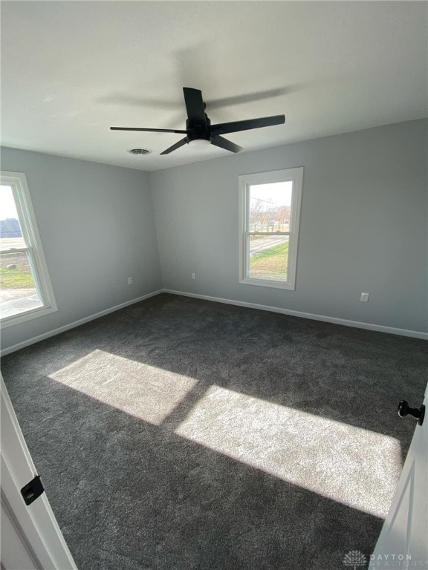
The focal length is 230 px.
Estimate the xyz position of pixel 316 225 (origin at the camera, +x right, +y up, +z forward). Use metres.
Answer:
(1.37, 0.79, 3.05)

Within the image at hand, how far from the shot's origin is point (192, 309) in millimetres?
3939

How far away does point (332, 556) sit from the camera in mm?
1063

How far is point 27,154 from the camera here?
277 cm

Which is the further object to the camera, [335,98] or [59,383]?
[59,383]

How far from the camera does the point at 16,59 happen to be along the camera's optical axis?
129 cm

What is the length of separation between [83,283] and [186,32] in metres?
3.28

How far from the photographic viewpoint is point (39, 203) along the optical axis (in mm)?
2938

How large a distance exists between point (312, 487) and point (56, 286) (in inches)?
141

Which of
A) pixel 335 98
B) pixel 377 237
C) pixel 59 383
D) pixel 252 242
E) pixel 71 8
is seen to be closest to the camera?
pixel 71 8

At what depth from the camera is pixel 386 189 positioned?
2.59 meters

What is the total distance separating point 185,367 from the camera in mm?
2439

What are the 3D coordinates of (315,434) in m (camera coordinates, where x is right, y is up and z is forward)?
(0.74, -1.09, 1.65)

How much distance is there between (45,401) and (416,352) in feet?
12.4

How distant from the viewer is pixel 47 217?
3.02 metres

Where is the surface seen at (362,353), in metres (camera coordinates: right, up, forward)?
(1.66, -0.77, 2.54)

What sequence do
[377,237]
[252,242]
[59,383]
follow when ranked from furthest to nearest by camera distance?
[252,242], [377,237], [59,383]

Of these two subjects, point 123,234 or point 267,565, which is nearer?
point 267,565

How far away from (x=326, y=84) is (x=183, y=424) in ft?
9.09

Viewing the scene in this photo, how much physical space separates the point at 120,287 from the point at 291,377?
3.20 metres

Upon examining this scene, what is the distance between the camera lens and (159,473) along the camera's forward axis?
4.71 feet

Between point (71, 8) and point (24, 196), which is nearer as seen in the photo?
point (71, 8)

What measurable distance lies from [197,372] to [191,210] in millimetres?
2790
